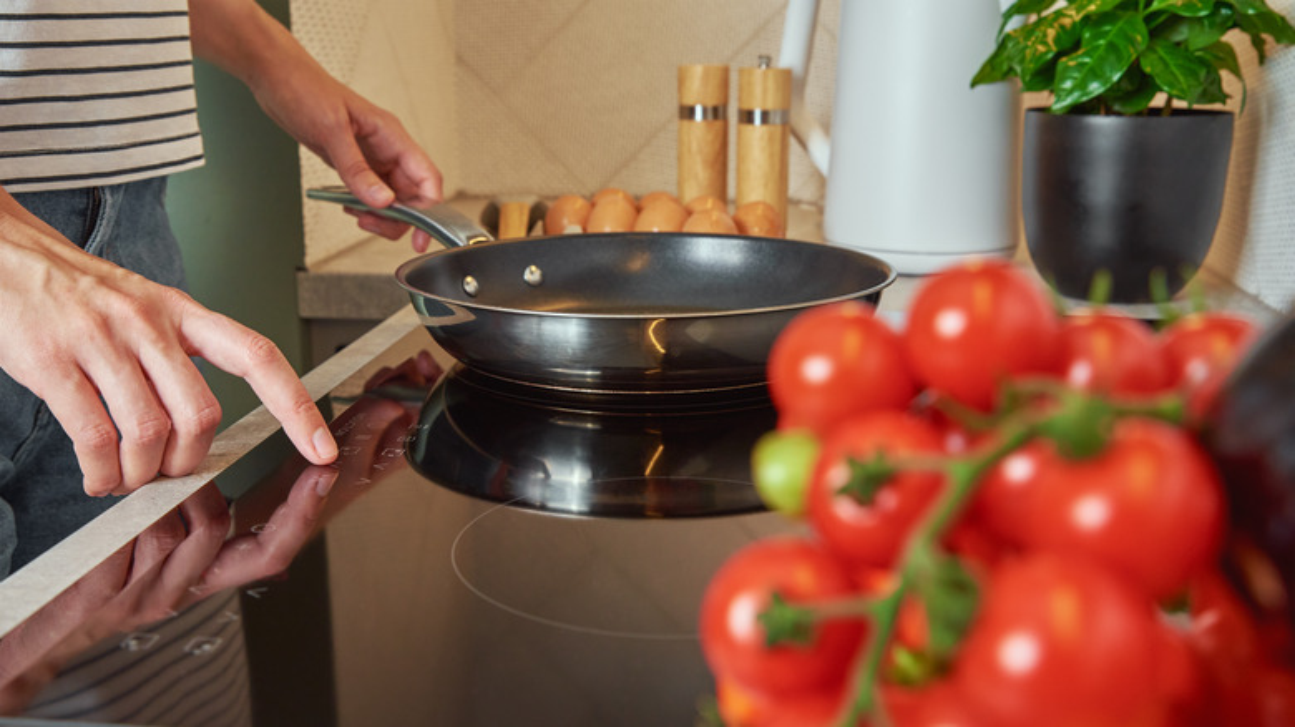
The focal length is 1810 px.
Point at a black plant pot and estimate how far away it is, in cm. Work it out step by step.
Location: (1123, 196)
Endpoints: (1025, 226), (1226, 166)
Span in the image = sqrt((1226 - 1025)^2 + (226 - 166)^2) = 210 px
Actual span: about 13.1 cm
Depth = focal length * actual span / span in the image = 1810 * 13.1 / 210 = 112.9 cm
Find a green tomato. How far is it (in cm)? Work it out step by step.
Location: (784, 468)
Endpoints: (781, 512), (789, 430)
Span in the image = sqrt((789 - 781)^2 + (512 - 430)^2) = 82 px
Actual span: about 2.3 cm
Depth = focal length * actual span / span in the image = 1810 * 2.3 / 82 = 50.8 cm
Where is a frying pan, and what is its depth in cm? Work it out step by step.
Location: (616, 302)
Endpoints: (307, 193), (875, 297)
Span in the image = sqrt((875 - 307)^2 + (297 - 193)^2) = 577 px
Actual span: about 30.8 cm
Depth = focal length * actual span / span in the image = 1810 * 30.8 / 577 = 96.6 cm
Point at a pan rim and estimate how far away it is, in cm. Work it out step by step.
Location: (674, 312)
Endpoints: (400, 282), (894, 278)
Span in the image = sqrt((894 - 400)^2 + (282 - 278)^2) = 494 px
Actual span: about 25.3 cm
Depth = focal length * actual span / span in the image = 1810 * 25.3 / 494 = 92.7 cm
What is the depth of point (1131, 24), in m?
1.08
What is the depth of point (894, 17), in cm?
122.4
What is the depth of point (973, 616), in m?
0.48
